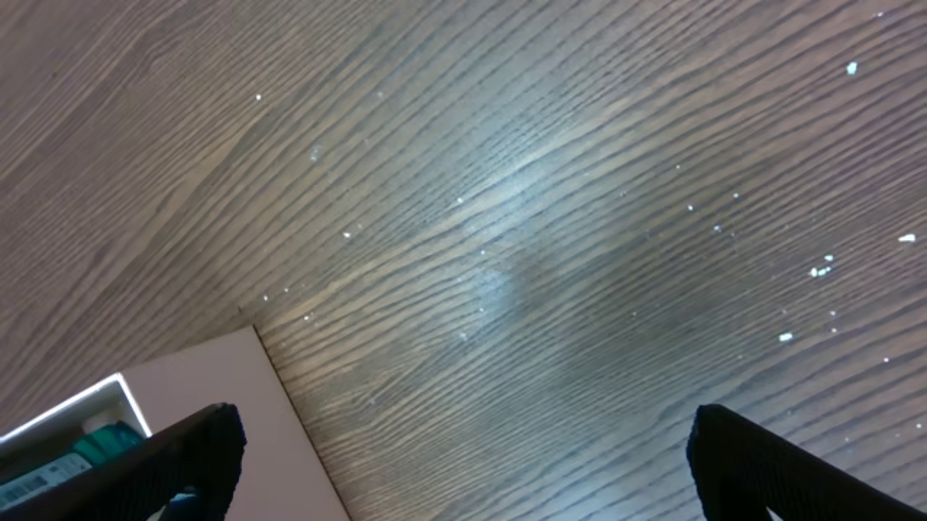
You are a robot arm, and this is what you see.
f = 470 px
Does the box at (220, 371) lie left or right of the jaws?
Left
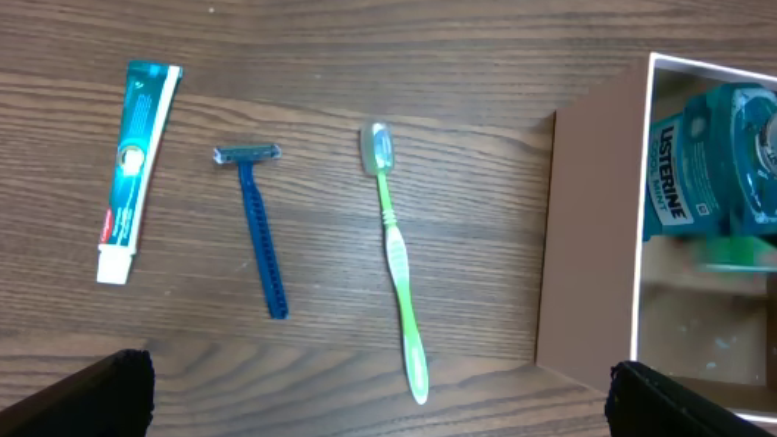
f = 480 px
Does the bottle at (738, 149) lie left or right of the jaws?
Right
